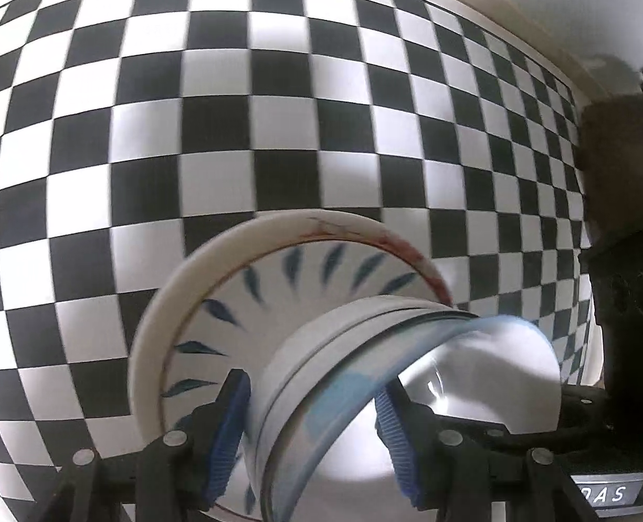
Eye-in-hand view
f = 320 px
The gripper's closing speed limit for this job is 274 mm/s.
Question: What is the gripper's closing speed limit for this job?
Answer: The gripper's closing speed limit is 274 mm/s.

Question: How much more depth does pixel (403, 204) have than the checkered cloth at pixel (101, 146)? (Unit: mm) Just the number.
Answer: 73

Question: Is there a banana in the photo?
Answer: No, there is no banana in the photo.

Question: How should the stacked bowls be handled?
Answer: Grip gently and keep them steady.

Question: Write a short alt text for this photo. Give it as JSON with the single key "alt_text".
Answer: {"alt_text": "A gripper holding stacked bowls above a patterned plate on a black-and-white checkered surface"}

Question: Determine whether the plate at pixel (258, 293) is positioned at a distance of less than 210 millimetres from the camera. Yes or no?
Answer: yes

